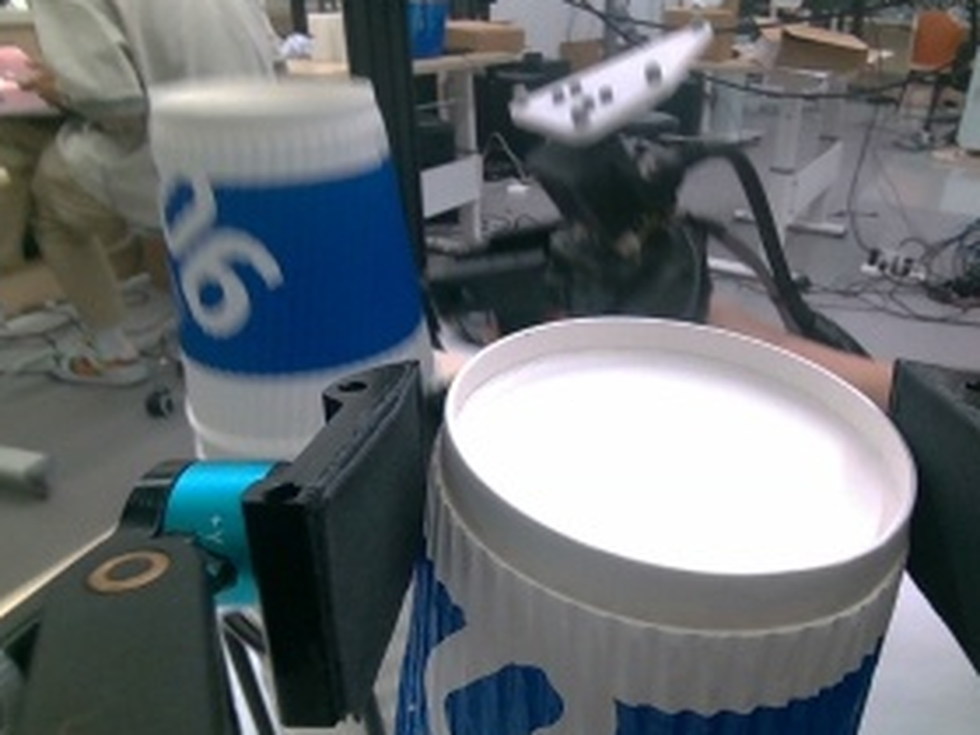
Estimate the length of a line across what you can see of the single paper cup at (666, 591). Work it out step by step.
Physical span ≈ 5.1 cm
Edges: (428, 559), (889, 621)
Apparent span = √((889 - 428)² + (621 - 559)²) = 465 px
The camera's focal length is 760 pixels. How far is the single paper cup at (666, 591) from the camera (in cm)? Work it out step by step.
Depth = focal length × physical span / apparent span = 760 × 5.1 / 465 = 8.3 cm
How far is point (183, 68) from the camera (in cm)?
144.3
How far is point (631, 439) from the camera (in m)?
0.092
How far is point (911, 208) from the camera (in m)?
3.657
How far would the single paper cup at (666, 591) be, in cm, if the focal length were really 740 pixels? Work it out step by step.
Depth = focal length × physical span / apparent span = 740 × 5.1 / 465 = 8.1 cm
